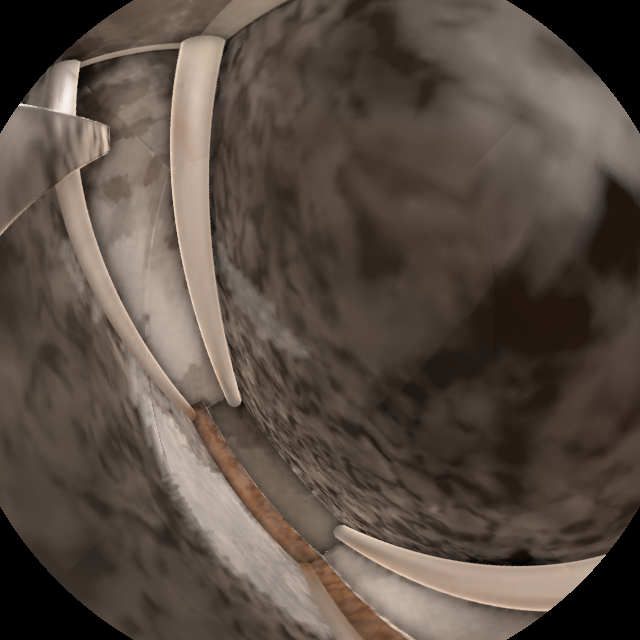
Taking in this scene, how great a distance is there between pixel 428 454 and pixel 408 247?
102mm

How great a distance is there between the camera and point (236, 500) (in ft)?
1.04

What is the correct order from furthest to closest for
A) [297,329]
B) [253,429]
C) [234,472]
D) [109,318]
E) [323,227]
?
[253,429]
[234,472]
[109,318]
[297,329]
[323,227]

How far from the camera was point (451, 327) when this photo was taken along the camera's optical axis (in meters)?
0.07

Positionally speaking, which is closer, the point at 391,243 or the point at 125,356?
the point at 391,243

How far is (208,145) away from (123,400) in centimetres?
24.3

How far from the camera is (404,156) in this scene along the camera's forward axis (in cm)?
5.2

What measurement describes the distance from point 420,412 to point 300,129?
0.460 feet

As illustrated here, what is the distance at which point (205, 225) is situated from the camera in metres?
0.20

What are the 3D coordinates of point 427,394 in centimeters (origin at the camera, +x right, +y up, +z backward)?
(4.5, -3.1, -8.2)

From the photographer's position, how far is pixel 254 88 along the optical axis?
7.9cm

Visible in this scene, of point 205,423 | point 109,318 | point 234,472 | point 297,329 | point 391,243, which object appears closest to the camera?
point 391,243

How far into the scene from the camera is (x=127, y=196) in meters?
0.14

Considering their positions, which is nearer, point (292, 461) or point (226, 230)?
point (226, 230)

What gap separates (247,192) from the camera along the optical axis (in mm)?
130

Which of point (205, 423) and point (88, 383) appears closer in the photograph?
point (88, 383)

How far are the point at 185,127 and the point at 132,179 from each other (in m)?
0.08

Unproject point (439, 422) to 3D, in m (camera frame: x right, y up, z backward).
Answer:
(0.053, -0.045, -0.082)

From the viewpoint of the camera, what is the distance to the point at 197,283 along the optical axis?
24.2 centimetres

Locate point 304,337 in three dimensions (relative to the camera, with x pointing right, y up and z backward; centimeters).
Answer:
(-1.0, -1.1, -14.4)

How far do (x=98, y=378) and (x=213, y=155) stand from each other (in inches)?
8.41

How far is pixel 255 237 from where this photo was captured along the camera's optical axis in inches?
5.66

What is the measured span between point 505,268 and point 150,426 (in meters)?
0.29
